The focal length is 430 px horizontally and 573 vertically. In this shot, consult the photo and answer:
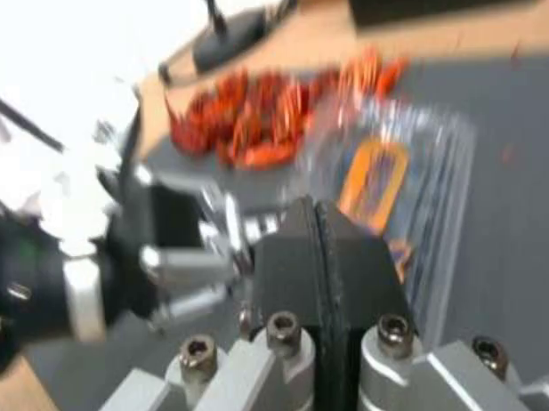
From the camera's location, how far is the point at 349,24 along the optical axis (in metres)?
0.488

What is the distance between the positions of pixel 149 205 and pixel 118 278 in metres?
0.030

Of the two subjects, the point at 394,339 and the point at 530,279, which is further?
the point at 530,279

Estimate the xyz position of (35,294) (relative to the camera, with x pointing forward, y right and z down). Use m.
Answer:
(0.194, -0.108, 0.030)

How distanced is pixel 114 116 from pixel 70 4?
111.5 cm

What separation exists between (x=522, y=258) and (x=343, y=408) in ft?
0.479

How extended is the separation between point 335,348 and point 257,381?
0.028 m

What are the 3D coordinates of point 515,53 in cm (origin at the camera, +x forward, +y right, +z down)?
(30.3, 17.0, -8.0)

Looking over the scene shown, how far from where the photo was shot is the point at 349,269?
109 millimetres

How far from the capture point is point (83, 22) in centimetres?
119.6

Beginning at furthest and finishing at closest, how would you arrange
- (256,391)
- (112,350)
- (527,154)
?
(112,350)
(527,154)
(256,391)

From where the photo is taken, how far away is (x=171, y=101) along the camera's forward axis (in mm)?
580

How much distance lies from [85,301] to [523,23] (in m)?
0.330

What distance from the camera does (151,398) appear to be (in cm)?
7.7

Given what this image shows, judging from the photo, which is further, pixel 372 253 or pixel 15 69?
pixel 15 69

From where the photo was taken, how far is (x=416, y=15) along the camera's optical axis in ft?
1.345

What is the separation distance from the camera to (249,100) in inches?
16.77

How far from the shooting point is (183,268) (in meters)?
0.217

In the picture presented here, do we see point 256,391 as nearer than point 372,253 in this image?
Yes

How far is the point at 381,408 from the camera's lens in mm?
88

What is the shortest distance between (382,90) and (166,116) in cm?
29.8

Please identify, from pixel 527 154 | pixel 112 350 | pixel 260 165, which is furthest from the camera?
pixel 260 165

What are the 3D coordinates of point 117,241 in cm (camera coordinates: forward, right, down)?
(20.4, -7.4, 1.3)
